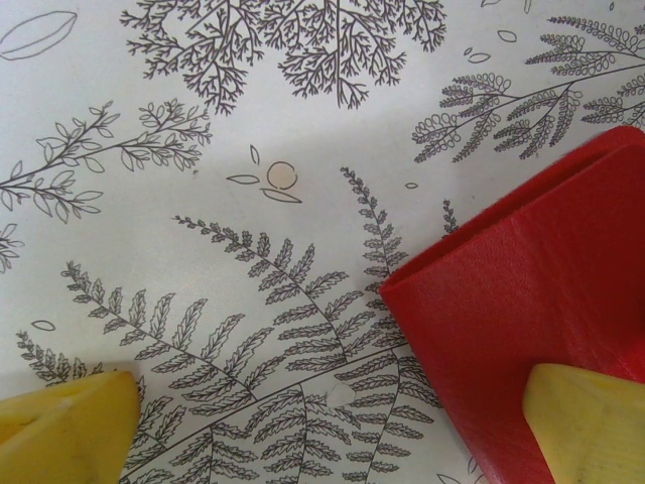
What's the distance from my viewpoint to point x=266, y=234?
99 millimeters, roughly.
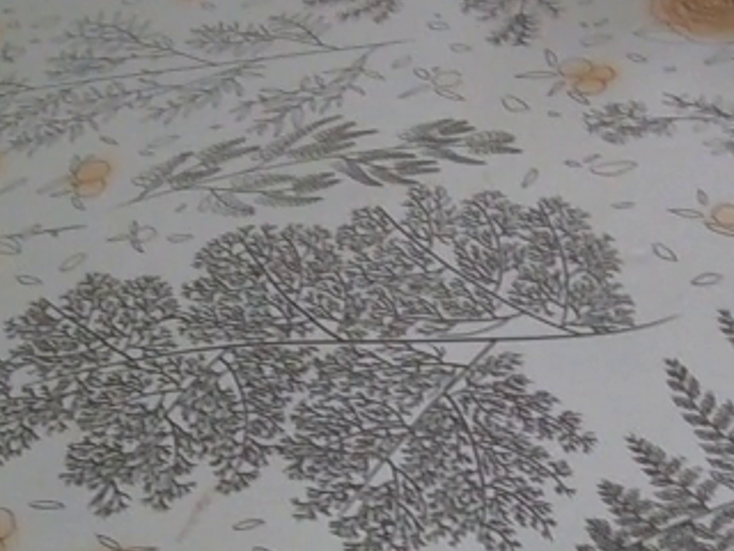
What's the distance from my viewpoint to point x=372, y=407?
191 millimeters, roughly.
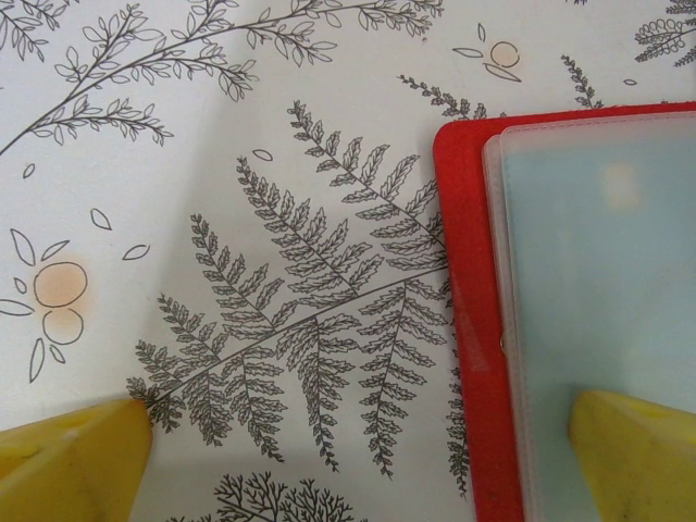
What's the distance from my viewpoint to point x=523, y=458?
95 millimeters, roughly.
